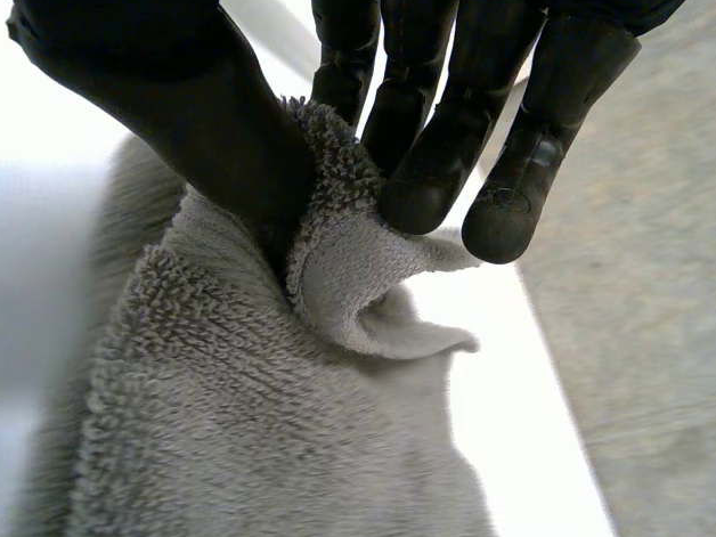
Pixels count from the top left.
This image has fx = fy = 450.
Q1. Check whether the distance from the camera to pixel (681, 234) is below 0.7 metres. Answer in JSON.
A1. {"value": true}

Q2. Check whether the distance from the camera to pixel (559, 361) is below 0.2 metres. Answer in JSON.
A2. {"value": false}

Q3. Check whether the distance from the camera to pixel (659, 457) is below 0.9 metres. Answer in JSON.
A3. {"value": true}

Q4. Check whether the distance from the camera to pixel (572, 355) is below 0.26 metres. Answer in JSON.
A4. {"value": false}

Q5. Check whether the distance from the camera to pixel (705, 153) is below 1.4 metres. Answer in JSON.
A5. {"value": true}

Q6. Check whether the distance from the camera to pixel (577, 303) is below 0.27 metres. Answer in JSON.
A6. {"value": false}

